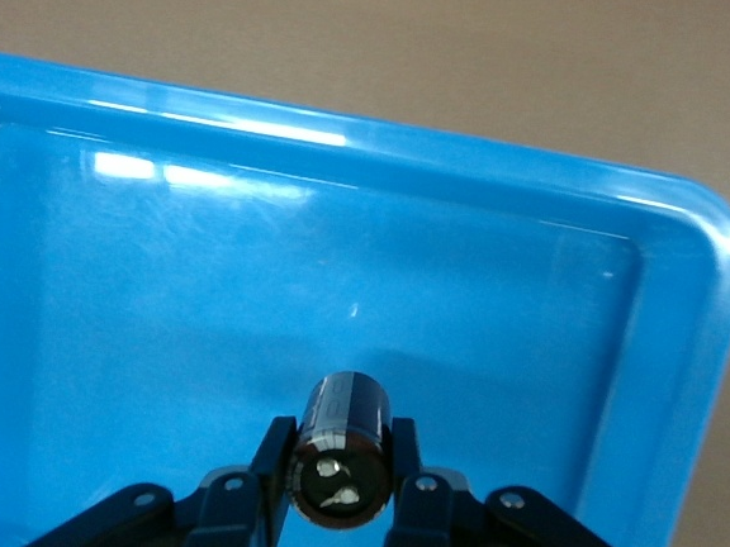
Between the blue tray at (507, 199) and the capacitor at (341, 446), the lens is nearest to the capacitor.
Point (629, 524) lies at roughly 19.7 cm from the camera.
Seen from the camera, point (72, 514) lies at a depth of 23.5 cm.
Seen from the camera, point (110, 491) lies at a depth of 23.2 cm.
